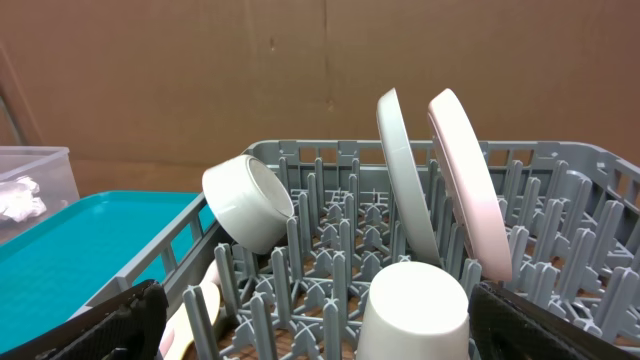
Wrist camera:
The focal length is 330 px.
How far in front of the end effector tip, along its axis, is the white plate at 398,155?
17.3 cm.
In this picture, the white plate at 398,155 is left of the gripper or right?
Right.
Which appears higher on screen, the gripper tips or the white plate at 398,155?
The white plate at 398,155.
